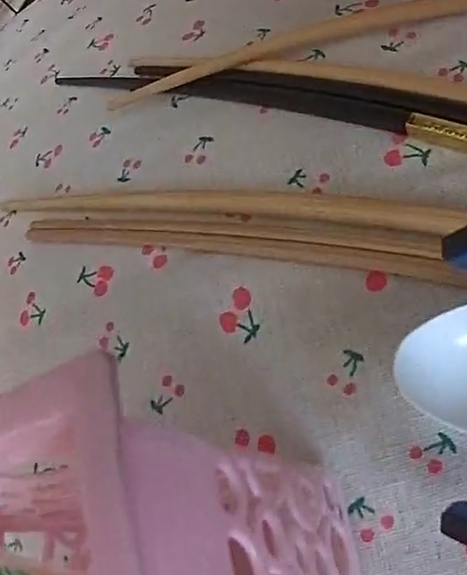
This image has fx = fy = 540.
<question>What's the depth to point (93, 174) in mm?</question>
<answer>226 millimetres</answer>
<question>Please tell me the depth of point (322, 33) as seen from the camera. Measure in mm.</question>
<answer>199 millimetres</answer>
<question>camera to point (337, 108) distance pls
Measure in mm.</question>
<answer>178 millimetres</answer>
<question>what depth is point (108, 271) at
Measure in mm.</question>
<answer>200 millimetres</answer>
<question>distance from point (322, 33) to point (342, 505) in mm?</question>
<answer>173 millimetres</answer>
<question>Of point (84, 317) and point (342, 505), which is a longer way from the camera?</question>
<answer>point (84, 317)</answer>
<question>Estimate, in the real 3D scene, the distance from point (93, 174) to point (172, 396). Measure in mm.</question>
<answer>110 millimetres</answer>
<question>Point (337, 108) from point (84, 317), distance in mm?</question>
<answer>116 millimetres</answer>
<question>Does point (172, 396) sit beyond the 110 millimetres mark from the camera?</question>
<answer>yes</answer>
